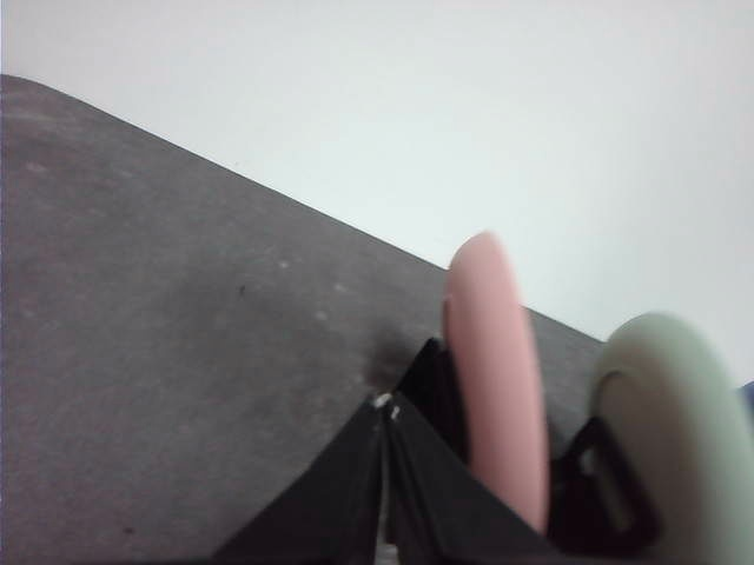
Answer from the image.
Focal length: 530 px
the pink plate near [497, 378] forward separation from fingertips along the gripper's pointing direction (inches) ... 5.4
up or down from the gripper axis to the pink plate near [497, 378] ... down
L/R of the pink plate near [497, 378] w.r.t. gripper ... right
